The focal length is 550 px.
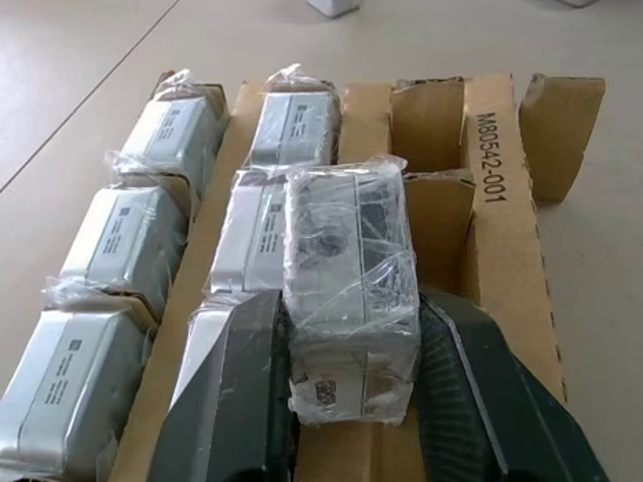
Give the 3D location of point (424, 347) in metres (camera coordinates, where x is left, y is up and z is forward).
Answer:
(-0.016, -0.017, 0.087)

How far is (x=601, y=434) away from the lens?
0.151 meters

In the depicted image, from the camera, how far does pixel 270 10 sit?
33.6 centimetres

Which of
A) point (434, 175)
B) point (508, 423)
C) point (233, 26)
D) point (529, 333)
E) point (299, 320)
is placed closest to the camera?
point (508, 423)

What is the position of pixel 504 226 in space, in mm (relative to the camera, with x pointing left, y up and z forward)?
(-52, 4, 159)

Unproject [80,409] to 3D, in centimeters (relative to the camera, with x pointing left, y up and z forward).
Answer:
(5.5, -3.8, 11.9)

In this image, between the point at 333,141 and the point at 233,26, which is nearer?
the point at 333,141

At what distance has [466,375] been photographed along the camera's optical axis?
0.229 feet

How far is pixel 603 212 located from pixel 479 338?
15.6 centimetres

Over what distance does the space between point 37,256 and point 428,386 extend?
0.600ft

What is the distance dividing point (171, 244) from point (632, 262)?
15.5 cm

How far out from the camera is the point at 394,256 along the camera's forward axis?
0.095 m

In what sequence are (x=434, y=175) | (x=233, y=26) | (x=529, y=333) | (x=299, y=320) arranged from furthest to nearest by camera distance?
(x=233, y=26), (x=434, y=175), (x=529, y=333), (x=299, y=320)

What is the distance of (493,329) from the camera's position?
0.079 metres

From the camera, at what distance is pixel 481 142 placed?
18.5 cm

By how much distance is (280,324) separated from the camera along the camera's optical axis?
85mm

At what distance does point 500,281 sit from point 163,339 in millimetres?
92

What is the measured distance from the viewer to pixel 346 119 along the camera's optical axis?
200 millimetres

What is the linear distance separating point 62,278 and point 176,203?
0.142 feet

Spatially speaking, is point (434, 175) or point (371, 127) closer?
point (434, 175)

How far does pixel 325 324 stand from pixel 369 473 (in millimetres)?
44

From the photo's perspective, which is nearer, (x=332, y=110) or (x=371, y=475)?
(x=371, y=475)

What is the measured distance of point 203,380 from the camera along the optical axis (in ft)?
0.231
